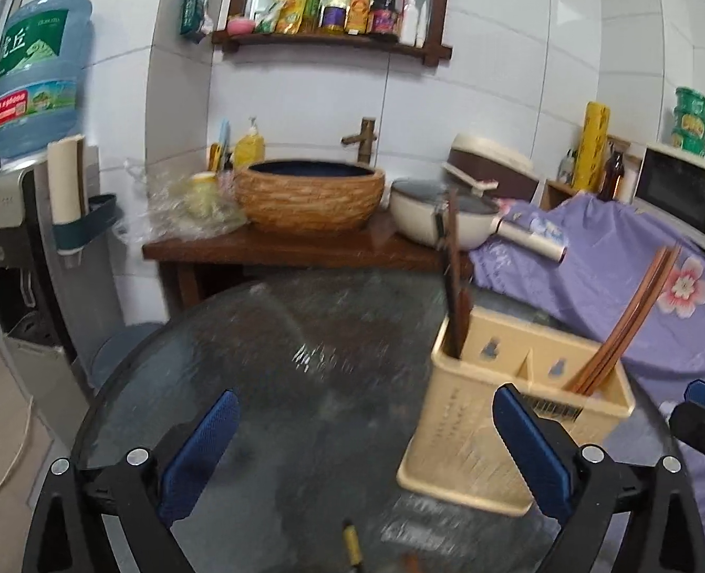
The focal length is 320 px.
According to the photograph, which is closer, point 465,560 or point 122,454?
point 465,560

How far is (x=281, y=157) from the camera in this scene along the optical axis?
1.015 m

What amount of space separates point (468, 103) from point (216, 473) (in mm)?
1197

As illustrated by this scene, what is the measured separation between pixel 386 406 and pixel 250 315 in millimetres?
247

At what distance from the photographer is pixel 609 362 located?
177 millimetres

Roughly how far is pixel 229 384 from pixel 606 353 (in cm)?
37.3

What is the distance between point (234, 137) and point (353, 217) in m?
0.579

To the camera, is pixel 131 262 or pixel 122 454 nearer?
pixel 122 454

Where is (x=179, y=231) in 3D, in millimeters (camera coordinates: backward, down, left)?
(-693, -135, 419)

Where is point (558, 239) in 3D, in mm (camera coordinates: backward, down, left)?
(-662, -118, -498)

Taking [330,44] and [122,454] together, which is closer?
[122,454]

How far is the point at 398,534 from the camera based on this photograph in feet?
0.673

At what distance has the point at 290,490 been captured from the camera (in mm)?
238

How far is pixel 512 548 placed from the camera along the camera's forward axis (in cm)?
18.2

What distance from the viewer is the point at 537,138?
1.003 metres

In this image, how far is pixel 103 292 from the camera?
693mm

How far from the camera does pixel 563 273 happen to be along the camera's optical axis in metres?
0.645

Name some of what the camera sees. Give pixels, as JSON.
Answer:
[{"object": "round glass table", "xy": [241, 343]}]
